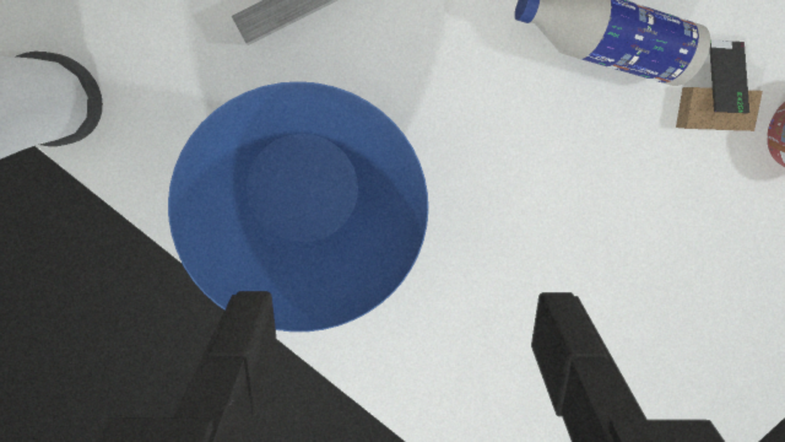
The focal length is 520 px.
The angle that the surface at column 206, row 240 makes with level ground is 68°.
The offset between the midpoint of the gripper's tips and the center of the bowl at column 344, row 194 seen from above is 5 centimetres.
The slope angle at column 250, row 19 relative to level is 0°.
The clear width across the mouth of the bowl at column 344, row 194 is 23 centimetres.
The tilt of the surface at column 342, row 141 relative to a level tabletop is 54°.
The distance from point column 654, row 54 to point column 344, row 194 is 36 centimetres.
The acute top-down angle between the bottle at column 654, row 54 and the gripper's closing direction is 13°.
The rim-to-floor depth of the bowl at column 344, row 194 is 12 centimetres.
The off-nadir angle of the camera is 17°.
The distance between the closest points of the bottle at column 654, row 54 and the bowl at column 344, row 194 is 19 centimetres.
